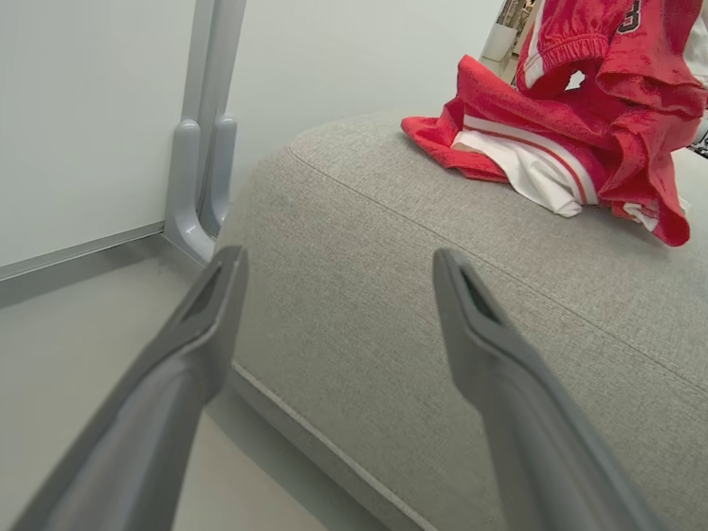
depth of the grey seat at pixel <572, 355> 306 mm
Note to self: check how much farther the grey wall post at pixel <212, 100> is from the camera than the surface at <320, 397>. 224 mm
Report the depth value at the surface at <490, 522>. 352 mm
Give me the depth of the surface at <103, 112>. 506 mm
How much is the distance from the grey seat at pixel <572, 355> to the surface at <372, 440>? 173 mm
Between the surface at <521, 491> and the surface at <243, 203>, which is at greater depth? The surface at <243, 203>
What is the distance between the camera and the surface at <372, 440>? 390 mm
